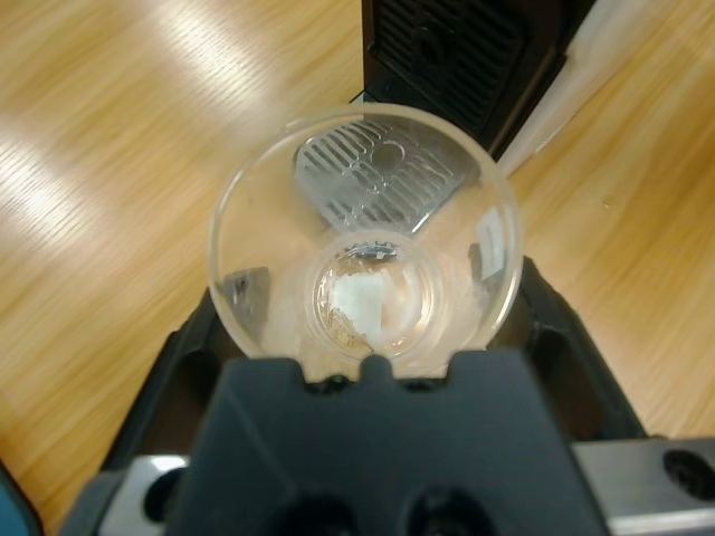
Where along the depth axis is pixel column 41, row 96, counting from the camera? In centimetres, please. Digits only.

21.8

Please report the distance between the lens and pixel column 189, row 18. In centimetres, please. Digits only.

23.4

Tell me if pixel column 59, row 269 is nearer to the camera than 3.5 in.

Nope.

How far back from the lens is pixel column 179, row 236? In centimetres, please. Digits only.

20.2

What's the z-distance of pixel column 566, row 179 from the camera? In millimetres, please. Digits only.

219

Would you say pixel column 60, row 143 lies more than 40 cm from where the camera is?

Nope.

